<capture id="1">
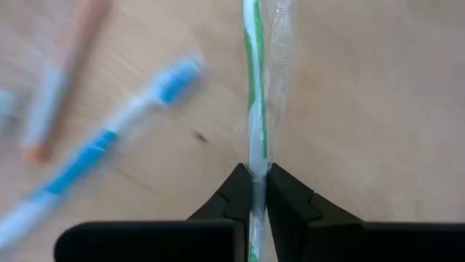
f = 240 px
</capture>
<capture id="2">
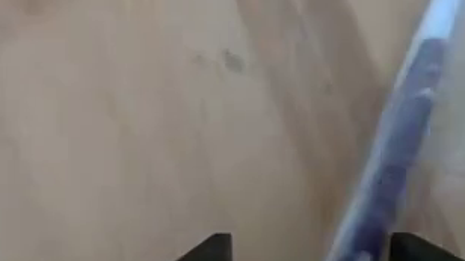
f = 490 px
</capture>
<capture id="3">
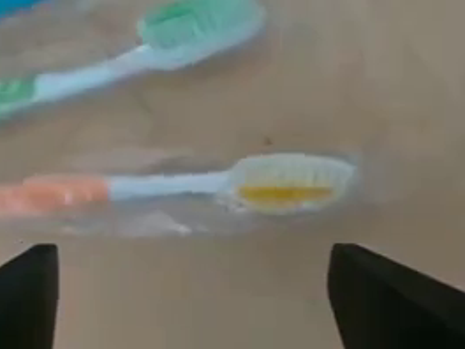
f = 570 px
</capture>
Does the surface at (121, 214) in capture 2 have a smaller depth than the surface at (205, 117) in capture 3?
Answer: Yes.
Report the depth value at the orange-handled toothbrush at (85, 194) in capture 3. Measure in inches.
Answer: 6.5 in.
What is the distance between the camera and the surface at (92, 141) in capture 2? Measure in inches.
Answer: 5.2 in.
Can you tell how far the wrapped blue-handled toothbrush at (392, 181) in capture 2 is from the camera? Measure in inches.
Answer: 4.4 in.
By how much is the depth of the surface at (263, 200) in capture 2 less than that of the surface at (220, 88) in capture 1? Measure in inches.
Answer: 1.1 in.
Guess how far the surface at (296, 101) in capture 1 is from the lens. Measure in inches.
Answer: 5.8 in.
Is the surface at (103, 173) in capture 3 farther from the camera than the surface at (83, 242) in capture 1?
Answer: Yes.
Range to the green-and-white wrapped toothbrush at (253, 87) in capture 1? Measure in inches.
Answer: 5.8 in.
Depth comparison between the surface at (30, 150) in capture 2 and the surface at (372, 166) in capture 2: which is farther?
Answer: The surface at (30, 150) in capture 2.
